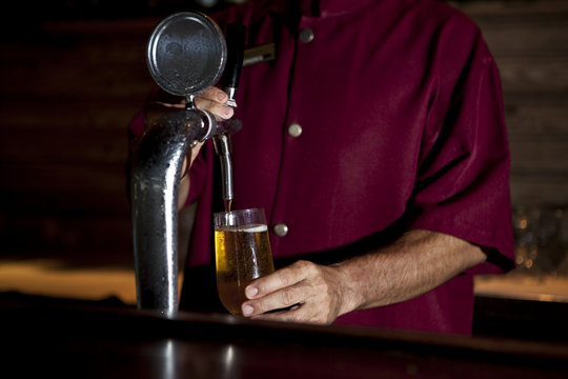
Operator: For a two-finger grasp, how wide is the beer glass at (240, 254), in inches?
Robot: Side to side, the width of the beer glass at (240, 254) is about 3.2 inches.
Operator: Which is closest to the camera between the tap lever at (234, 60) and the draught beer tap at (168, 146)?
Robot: Of the tap lever at (234, 60) and the draught beer tap at (168, 146), the one in front from the camera's view is the draught beer tap.
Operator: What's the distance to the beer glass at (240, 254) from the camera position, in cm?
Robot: In camera coordinates, the beer glass at (240, 254) has a depth of 148.0 centimetres.
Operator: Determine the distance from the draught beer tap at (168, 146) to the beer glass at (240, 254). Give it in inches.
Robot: From the draught beer tap at (168, 146) to the beer glass at (240, 254) it is 12.1 inches.
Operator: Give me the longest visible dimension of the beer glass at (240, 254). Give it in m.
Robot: The overall length of the beer glass at (240, 254) works out to 0.148 metres.
